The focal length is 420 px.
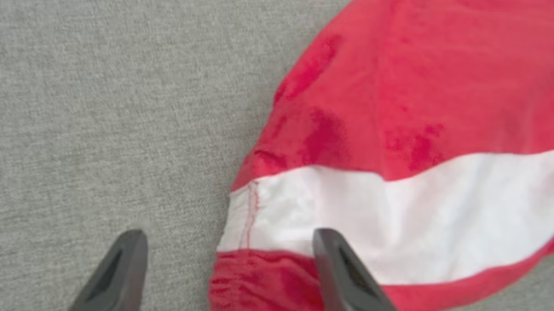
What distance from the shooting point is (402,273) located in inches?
4.48

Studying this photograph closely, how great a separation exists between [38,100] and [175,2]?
7.1 centimetres

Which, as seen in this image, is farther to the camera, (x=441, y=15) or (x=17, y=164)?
(x=441, y=15)

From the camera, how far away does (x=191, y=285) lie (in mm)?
126

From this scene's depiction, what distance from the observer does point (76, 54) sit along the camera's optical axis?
0.15 metres

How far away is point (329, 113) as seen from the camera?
0.12 meters

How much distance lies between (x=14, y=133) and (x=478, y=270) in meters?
0.15

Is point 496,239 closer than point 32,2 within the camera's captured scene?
Yes

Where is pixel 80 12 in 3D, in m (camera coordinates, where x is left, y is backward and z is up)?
(0.076, -0.161, 0.056)

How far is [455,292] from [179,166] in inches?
3.62

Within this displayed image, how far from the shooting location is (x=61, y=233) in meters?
0.12

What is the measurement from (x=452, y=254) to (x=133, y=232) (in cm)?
8.6

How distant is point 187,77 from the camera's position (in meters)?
0.16

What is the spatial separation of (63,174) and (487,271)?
0.427ft

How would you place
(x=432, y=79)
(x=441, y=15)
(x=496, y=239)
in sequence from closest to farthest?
(x=496, y=239)
(x=432, y=79)
(x=441, y=15)

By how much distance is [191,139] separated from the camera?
0.15m

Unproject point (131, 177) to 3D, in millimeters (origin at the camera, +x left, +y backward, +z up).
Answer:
(47, -134, -8)

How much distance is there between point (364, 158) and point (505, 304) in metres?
0.09

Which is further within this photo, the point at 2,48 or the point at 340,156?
the point at 2,48

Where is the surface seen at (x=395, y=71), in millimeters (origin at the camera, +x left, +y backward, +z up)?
(-41, -152, 29)

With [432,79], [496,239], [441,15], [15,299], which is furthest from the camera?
[441,15]

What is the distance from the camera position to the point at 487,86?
15.6 cm

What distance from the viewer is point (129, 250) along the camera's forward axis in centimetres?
9.0
